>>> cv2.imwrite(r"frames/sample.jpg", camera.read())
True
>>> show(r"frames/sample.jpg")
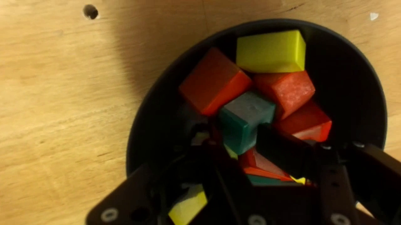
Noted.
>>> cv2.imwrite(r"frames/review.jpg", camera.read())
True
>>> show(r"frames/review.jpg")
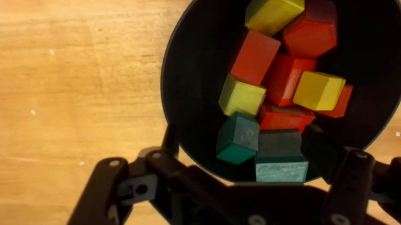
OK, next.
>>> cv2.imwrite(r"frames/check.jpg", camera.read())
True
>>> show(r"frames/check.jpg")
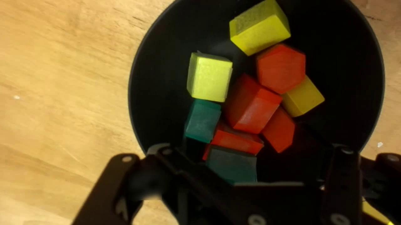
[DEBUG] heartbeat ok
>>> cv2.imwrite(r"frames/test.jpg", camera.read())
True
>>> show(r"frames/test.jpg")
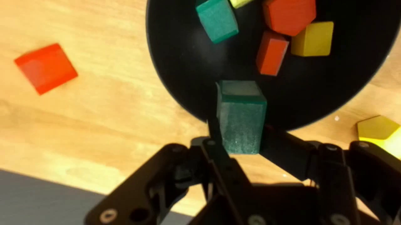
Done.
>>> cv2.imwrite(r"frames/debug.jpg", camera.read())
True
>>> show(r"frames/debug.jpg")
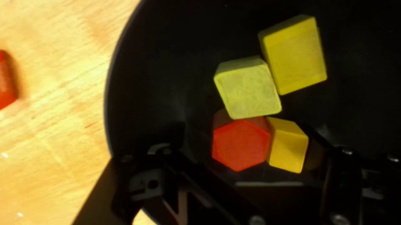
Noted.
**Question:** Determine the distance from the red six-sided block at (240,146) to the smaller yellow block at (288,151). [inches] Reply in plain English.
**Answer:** Roughly 1.1 inches.

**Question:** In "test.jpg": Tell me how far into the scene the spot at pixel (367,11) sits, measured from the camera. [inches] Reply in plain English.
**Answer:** 6.4 inches from the camera.

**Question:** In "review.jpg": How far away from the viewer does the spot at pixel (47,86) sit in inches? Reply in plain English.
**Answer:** 9.3 inches, roughly.

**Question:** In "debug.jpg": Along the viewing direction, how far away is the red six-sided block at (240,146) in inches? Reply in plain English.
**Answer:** 5.2 inches or so.

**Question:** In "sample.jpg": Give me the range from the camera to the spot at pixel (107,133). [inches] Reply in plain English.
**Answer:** Estimated at 7.5 inches.

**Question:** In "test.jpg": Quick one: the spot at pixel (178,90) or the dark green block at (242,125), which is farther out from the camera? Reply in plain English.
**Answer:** The spot at pixel (178,90) is more distant.

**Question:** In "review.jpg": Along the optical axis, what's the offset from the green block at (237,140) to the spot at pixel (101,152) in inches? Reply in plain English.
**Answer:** Close to 3.3 inches.

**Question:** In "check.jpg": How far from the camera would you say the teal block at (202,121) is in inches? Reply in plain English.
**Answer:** Roughly 7.5 inches.

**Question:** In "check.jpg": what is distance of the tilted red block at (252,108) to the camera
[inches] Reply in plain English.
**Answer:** 7.3 inches, roughly.

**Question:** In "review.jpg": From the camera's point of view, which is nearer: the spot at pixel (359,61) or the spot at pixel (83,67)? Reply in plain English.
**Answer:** The spot at pixel (359,61), I think.

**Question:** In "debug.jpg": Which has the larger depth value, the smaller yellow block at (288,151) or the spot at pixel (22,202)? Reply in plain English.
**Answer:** Farther: the spot at pixel (22,202)

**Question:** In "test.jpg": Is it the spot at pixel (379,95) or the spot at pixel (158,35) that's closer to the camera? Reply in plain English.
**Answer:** That's the spot at pixel (158,35).

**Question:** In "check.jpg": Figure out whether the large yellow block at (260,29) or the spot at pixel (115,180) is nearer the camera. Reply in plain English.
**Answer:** The spot at pixel (115,180) is closer to the camera.

